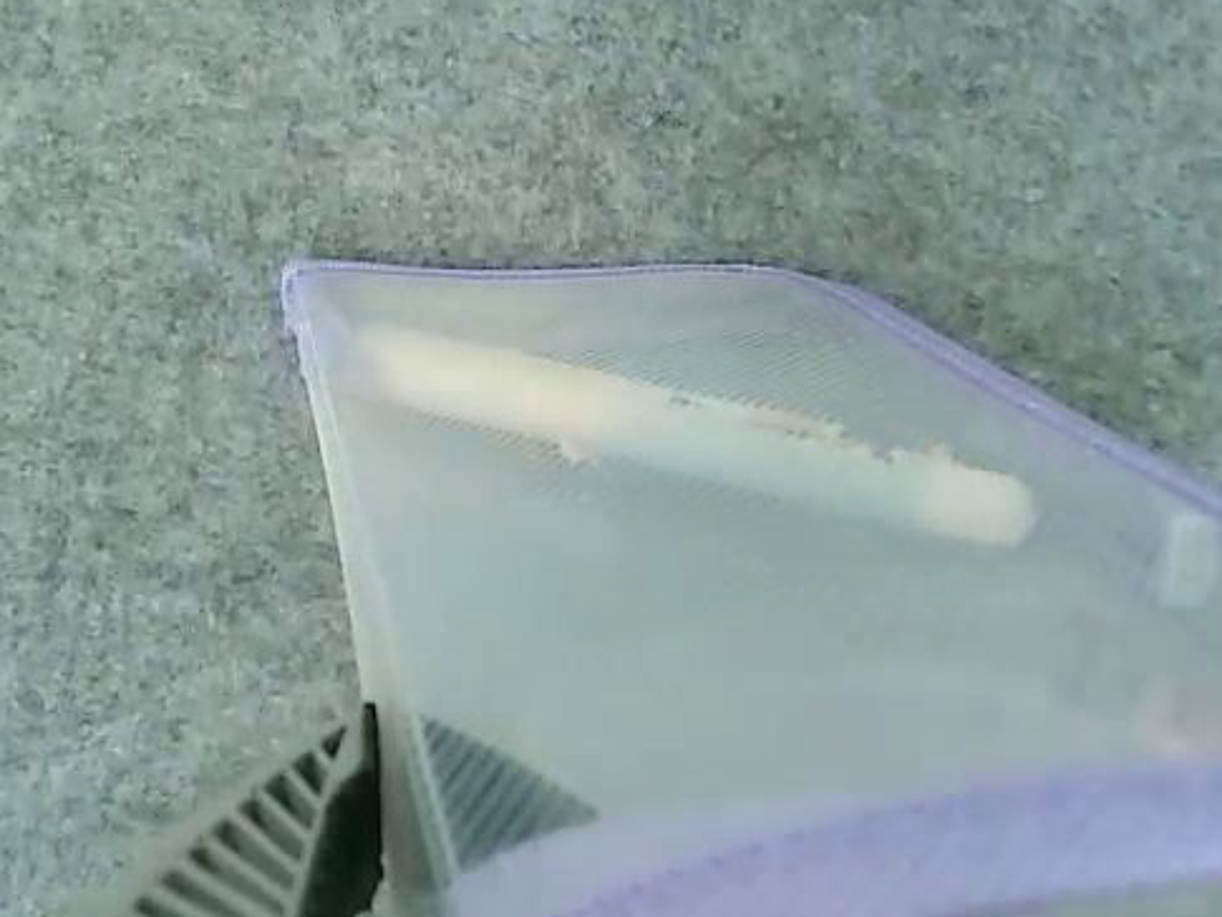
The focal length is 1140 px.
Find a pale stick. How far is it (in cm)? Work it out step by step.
Pixel: (684, 432)
Opposite edges: (365, 369), (1037, 513)
Span in pixels = sqrt((1037 - 365)**2 + (513 - 369)**2) = 687 px
Real span ~ 14.9 cm
Distance = focal length * real span / span in pixels = 1140 * 14.9 / 687 = 24.7 cm
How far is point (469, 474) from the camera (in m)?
0.236
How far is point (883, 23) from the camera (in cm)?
28.3
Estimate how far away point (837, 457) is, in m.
0.238
